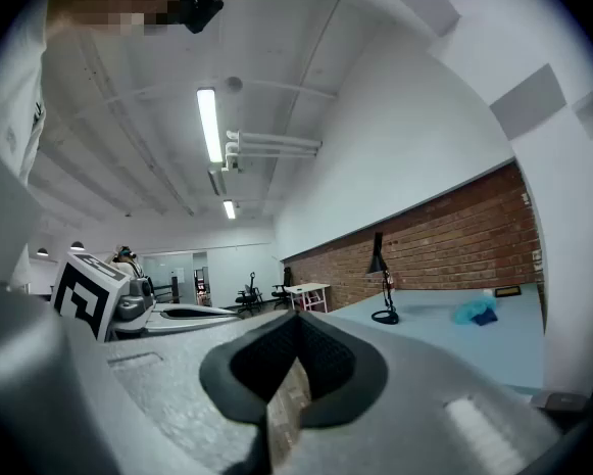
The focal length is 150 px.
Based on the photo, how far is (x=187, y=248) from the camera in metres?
4.532

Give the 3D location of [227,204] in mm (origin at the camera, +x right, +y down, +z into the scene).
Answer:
(-1721, -811, 3577)

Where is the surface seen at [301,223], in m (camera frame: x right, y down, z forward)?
(0.102, -0.284, 3.033)

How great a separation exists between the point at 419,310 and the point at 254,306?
177.10 inches

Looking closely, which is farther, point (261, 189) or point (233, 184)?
point (261, 189)

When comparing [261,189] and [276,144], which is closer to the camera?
[276,144]

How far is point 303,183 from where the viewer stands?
276.5cm

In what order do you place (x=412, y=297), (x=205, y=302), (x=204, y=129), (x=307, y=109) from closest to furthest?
(x=412, y=297) → (x=204, y=129) → (x=307, y=109) → (x=205, y=302)

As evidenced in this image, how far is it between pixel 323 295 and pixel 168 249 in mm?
5173

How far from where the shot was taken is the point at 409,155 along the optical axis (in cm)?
90.9

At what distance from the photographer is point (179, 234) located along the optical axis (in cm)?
452.9

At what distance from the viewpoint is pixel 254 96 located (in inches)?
61.49

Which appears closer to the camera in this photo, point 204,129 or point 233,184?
point 204,129

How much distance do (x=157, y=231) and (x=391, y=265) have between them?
6.517m

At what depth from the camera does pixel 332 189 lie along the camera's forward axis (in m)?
1.930

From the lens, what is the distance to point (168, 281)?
4.321 m

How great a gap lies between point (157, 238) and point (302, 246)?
16.710 ft

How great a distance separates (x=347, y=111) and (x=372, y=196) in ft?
3.423

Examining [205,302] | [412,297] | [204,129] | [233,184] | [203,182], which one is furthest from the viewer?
[205,302]

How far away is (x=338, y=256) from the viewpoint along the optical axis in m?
2.178

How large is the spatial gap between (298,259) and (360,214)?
251.2 cm

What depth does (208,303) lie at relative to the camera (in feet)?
15.627

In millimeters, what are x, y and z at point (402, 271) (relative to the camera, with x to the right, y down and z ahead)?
(957, 305, 1218)
